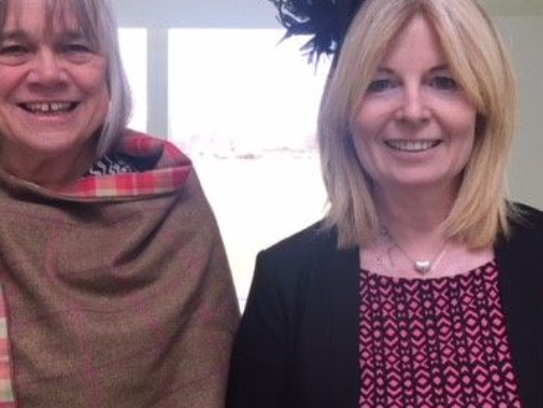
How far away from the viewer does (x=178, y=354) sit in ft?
3.69

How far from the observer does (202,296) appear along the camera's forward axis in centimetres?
117

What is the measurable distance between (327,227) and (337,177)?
8 centimetres

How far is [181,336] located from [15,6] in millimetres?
526

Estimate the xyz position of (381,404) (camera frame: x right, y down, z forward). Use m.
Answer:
(0.14, 0.26, 1.02)

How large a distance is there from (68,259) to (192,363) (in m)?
0.23

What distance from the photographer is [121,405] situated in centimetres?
107

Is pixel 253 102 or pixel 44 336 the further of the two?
pixel 253 102

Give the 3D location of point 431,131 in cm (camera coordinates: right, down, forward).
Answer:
(21, -10, 106)

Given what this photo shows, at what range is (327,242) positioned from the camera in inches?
45.5

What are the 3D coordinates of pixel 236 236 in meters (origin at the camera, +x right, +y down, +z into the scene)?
(-0.15, 0.14, 3.29)

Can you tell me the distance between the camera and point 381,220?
1.18 m

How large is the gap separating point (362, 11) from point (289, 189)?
2200 millimetres

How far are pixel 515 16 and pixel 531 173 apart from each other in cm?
63

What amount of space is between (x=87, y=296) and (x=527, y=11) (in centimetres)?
256

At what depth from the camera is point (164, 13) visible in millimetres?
2932

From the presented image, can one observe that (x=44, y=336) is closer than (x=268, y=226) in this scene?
Yes

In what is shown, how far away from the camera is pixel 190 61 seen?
308 cm

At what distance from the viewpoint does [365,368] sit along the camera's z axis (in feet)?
3.42

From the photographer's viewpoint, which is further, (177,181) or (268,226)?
(268,226)

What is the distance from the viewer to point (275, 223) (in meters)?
3.30
